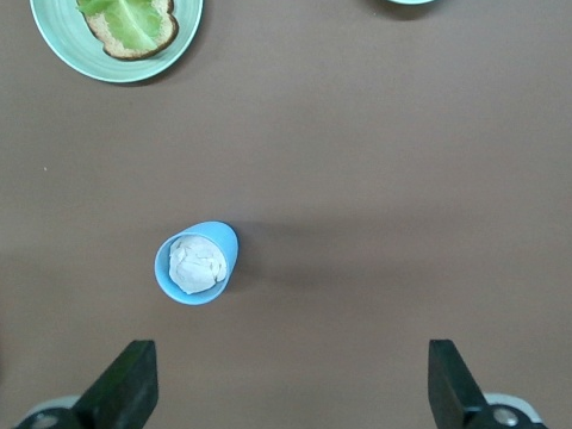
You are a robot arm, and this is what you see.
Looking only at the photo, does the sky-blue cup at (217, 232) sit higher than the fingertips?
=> Yes.
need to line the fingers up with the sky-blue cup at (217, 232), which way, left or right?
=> The answer is left.
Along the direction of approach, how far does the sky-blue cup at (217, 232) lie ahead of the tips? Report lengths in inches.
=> About 13.8 inches along the axis.
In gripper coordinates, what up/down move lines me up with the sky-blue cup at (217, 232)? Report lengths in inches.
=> It's 1.3 inches down.
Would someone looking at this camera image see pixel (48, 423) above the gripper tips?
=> No.
